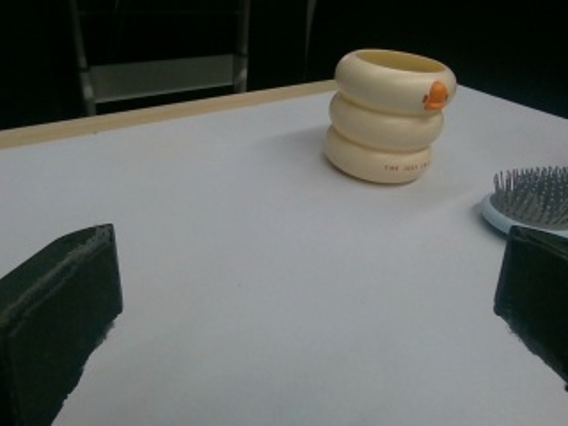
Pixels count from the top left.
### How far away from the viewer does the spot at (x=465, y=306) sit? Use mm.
I'd estimate 240 mm.

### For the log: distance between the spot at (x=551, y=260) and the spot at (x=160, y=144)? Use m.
Roughly 0.355 m.

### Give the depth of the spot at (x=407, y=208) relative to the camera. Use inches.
I'd say 12.9 in.

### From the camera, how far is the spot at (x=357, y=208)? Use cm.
Estimated at 31.9 cm.

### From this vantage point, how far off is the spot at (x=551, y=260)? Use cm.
The camera is 7.3 cm from the spot at (x=551, y=260).

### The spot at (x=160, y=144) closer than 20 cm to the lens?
No

